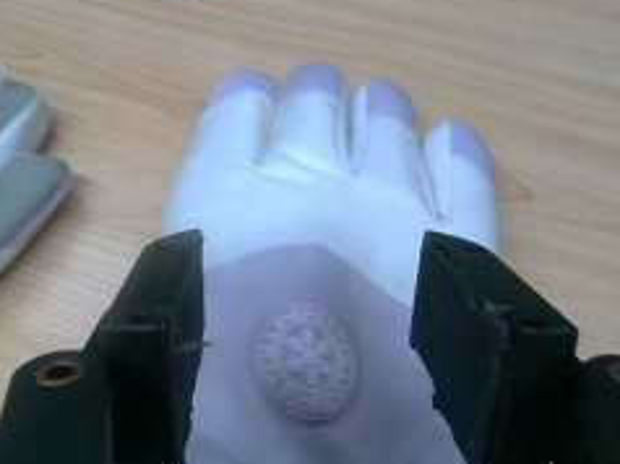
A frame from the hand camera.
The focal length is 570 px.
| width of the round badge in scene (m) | 0.023 |
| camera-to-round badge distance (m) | 0.122 |
